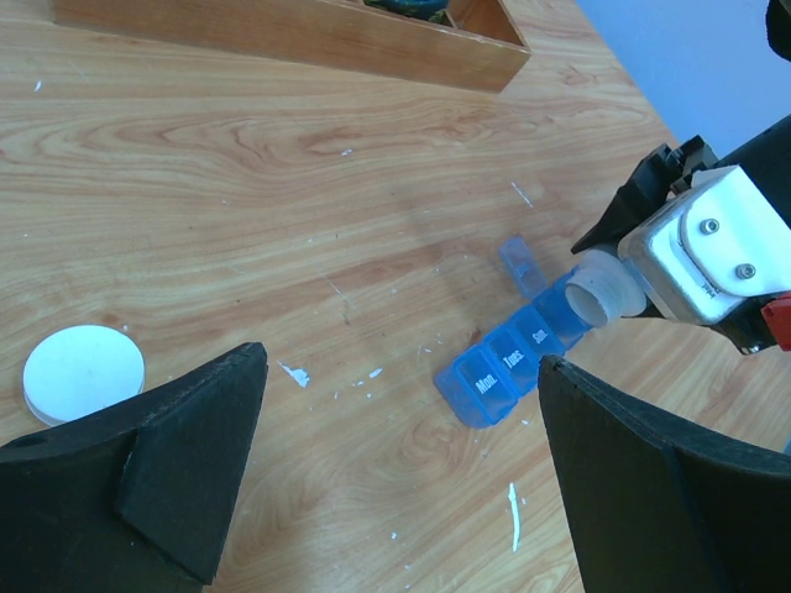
**Question:** Along the gripper's forward direction, how far do the fingertips have left to the round white cap at (x=83, y=370) (cm)?
**Answer:** 1.1 cm.

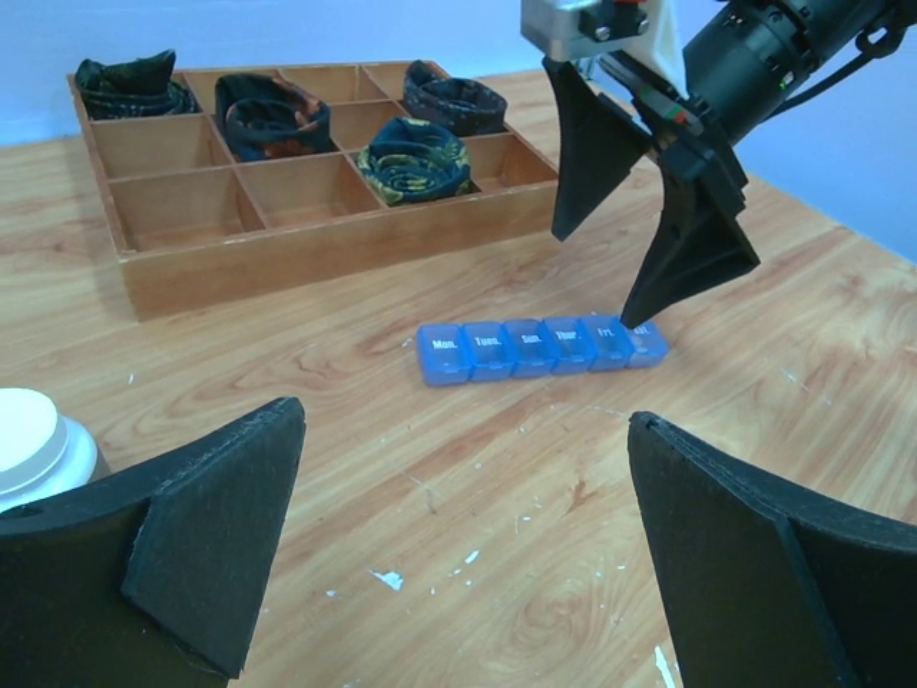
**Question:** Along the gripper's forward direction, how far do the fingertips have left to the lid at (x=33, y=429) (cm)?
**Answer:** 1.9 cm.

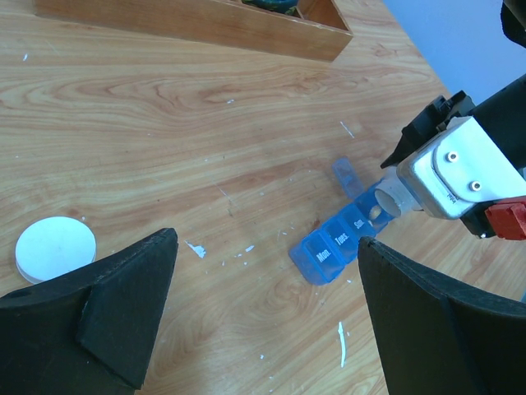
**Question:** Along the gripper's forward direction, how far do the fingertips have left to the round white cap at (x=55, y=246) (cm)?
**Answer:** 1.1 cm.

